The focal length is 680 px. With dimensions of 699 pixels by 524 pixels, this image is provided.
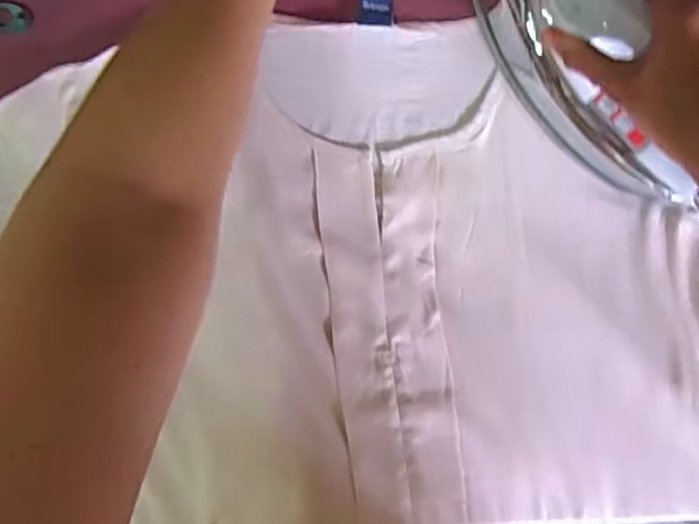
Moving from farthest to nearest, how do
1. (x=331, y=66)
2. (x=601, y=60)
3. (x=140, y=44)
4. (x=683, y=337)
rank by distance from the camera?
1. (x=683, y=337)
2. (x=331, y=66)
3. (x=601, y=60)
4. (x=140, y=44)

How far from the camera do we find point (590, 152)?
478 mm

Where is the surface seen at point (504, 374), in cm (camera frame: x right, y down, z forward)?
(11.5, 8.1, 52.1)

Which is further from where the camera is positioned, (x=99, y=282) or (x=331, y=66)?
(x=331, y=66)

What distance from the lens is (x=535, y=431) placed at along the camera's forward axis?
1.749 feet

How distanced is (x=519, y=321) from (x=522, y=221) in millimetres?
75

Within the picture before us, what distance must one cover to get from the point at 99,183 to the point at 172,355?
0.07 metres

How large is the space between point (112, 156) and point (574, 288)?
363 mm

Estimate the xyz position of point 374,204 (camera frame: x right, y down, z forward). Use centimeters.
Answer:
(1.8, -4.3, 49.3)

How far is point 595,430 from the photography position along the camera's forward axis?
537 mm

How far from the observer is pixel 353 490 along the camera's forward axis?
0.53 m

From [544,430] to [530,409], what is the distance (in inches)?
0.79

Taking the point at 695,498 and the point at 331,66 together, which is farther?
the point at 695,498

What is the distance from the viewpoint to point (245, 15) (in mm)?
330

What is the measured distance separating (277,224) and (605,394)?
27.7 cm

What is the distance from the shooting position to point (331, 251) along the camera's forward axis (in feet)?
1.63

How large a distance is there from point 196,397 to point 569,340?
280 mm

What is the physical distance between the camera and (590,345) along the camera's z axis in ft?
1.71

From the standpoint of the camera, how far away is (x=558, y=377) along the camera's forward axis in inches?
20.69

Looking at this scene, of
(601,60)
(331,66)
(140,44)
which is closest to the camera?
(140,44)

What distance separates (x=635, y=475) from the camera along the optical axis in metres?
0.54

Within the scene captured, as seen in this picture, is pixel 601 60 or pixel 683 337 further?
pixel 683 337

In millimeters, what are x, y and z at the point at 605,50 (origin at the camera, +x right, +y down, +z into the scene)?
(150, -125, 390)
